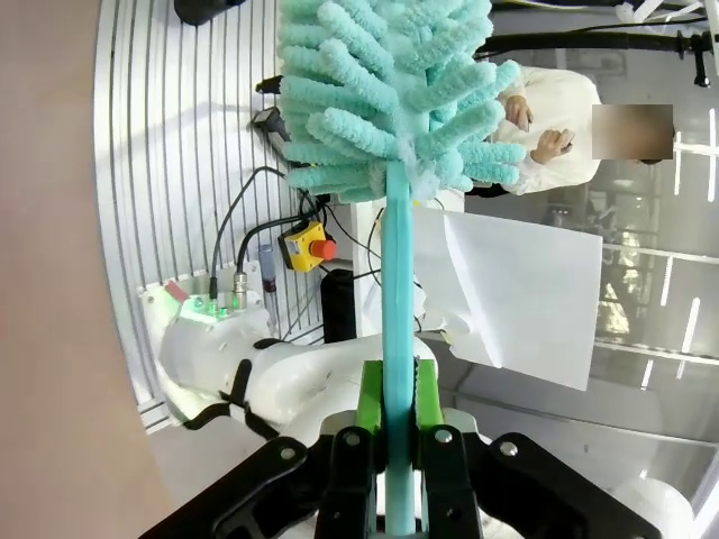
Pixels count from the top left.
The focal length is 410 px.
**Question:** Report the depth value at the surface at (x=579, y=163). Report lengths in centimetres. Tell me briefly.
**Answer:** It's roughly 119.9 centimetres from the lens.

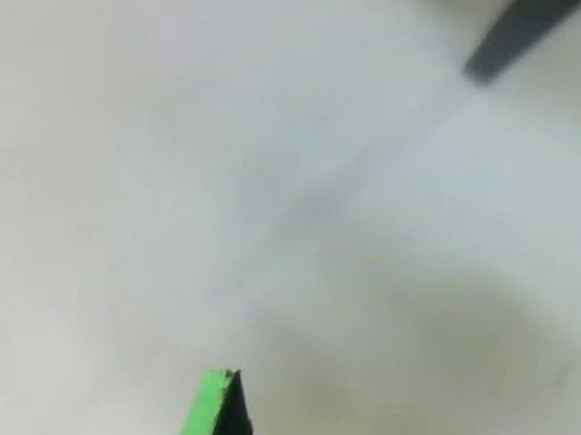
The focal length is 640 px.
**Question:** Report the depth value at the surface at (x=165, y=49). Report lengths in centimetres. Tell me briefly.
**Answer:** It's roughly 24.4 centimetres from the lens.

